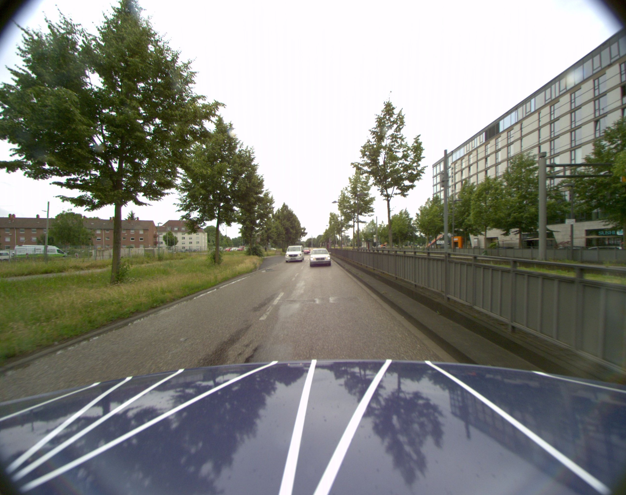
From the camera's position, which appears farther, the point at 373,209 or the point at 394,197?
the point at 373,209

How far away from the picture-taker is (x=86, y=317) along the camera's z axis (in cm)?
521

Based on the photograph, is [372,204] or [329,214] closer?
[372,204]

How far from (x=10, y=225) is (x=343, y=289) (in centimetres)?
11935

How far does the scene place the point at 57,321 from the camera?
15.4 feet

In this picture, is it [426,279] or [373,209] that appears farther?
[373,209]

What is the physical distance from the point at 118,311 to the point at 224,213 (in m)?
13.2

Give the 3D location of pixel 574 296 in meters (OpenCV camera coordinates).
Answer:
(7.38, 1.38, 6.17)

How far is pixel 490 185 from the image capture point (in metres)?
18.1

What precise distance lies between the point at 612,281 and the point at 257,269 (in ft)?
60.8

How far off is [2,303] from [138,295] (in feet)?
14.4

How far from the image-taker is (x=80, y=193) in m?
9.68

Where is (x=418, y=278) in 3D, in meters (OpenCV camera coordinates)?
(2.60, 0.77, 5.40)

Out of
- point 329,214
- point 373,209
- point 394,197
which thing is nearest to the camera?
point 394,197

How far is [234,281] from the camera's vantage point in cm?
1175

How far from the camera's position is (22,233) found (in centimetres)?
7379

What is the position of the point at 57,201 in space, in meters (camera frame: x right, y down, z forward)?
(-11.15, -2.01, 9.78)

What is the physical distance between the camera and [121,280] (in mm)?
10009

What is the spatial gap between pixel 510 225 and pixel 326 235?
37110 millimetres

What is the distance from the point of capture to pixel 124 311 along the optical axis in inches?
224

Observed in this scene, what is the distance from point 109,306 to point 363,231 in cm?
6579

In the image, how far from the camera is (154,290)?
7812 mm

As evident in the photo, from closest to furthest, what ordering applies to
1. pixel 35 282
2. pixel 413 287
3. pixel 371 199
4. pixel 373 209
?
pixel 413 287 → pixel 35 282 → pixel 371 199 → pixel 373 209
